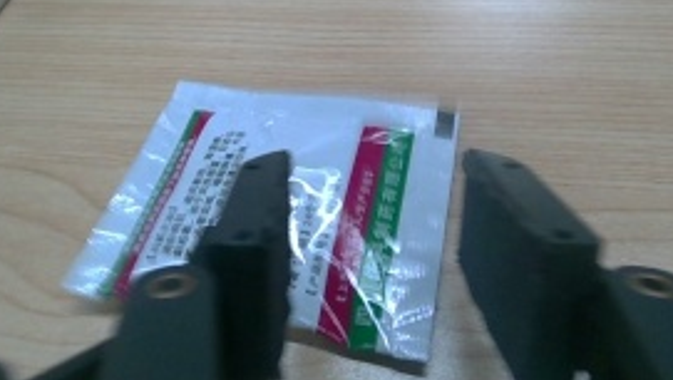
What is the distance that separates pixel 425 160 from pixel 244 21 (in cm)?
8.9

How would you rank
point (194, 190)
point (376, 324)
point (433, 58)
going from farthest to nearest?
point (433, 58), point (194, 190), point (376, 324)

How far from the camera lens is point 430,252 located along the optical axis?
123mm

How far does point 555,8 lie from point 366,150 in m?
0.085

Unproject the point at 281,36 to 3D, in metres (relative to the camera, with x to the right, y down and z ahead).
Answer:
(-0.018, -0.051, 0.178)

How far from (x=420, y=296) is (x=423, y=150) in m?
0.039

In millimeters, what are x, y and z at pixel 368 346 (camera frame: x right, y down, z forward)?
(7, 32, 112)

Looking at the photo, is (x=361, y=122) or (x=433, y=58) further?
(x=433, y=58)

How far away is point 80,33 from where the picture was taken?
19.0 cm

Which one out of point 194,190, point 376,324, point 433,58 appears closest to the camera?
point 376,324

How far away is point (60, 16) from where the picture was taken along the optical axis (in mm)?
198

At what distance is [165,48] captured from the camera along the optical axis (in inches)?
7.11

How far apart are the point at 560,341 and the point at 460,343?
4.8 centimetres

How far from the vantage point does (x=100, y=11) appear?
19.6 centimetres

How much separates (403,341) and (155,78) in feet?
0.382

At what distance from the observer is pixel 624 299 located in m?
0.065

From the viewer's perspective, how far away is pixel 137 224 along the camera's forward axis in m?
0.134

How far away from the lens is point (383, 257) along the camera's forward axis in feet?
0.400

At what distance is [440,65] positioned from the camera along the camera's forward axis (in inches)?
6.43

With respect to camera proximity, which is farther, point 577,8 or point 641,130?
point 577,8

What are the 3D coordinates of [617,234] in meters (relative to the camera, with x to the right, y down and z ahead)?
(0.067, 0.011, 0.129)

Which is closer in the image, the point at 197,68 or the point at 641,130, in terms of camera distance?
the point at 641,130

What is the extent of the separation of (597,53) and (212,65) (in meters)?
0.119
